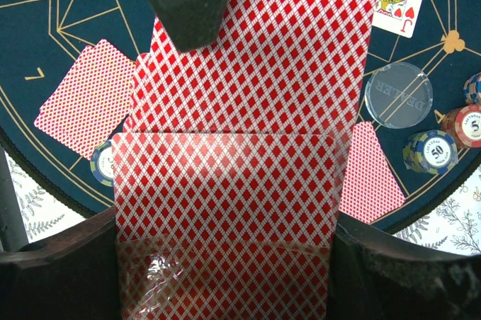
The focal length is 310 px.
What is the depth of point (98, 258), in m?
0.080
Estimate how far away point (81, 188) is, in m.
0.274
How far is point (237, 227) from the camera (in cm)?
8.7
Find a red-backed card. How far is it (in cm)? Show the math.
Pixel: (271, 81)
Opposite edges: (151, 52), (364, 60)
Size in pixels = √((364 − 151)² + (60 − 52)²) = 213 px
Actual size ≈ 6.0 cm
Distance = focal length × actual size ÷ size in pixels = 310 × 6.0 ÷ 213 = 8.7 cm
